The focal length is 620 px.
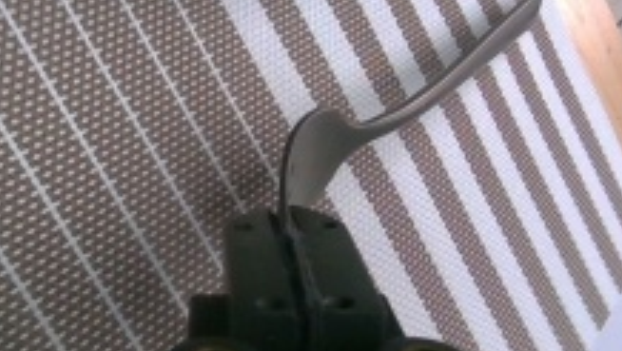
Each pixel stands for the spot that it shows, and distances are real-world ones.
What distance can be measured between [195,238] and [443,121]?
94 millimetres

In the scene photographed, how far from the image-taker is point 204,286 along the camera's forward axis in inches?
4.98

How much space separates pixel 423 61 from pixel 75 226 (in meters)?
0.119

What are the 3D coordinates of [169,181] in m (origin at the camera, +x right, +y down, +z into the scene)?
(-0.030, 0.001, 0.127)

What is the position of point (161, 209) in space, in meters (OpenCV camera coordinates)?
(-0.031, 0.007, 0.125)

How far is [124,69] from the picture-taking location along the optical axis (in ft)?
0.414

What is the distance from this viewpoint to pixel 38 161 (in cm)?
11.0

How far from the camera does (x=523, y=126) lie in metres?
0.219

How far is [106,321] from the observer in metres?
0.112

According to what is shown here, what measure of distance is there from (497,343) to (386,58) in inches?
3.47

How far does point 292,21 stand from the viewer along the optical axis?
160 millimetres

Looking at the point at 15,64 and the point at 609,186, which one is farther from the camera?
the point at 609,186

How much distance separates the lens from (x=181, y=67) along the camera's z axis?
0.136m

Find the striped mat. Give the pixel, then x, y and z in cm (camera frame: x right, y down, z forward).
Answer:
[52, 124], at (-4.9, -1.0, 11.4)

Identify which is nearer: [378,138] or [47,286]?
[47,286]

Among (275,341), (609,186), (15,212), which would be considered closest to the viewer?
(275,341)

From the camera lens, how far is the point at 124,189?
120 mm

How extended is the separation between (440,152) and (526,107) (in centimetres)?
5.2
